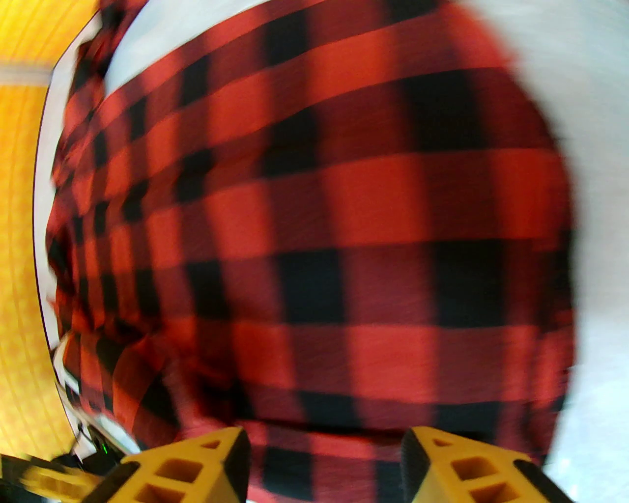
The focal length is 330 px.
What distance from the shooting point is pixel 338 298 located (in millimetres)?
160

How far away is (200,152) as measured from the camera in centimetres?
19.6

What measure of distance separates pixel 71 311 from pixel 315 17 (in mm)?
409

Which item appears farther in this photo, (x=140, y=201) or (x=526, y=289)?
(x=140, y=201)

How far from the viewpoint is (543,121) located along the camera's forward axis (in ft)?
0.352

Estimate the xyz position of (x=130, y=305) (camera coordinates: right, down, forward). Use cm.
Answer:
(-16.3, 3.5, 26.1)

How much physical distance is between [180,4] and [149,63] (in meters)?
0.065

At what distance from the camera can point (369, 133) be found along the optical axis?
5.63 inches

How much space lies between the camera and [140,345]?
0.239 metres

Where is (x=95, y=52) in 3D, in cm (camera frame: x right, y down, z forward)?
(-26.5, -26.0, 25.8)

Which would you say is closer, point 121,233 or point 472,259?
point 472,259

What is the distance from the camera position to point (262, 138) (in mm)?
173

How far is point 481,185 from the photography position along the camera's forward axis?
124 millimetres

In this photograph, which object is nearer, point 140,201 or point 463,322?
point 463,322

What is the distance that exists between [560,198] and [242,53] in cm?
19.7

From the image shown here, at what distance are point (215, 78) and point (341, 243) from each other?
5.56 inches

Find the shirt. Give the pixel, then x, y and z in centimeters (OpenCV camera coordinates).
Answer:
(343, 221), at (1.5, -2.1, 15.3)

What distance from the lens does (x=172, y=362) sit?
0.746 ft
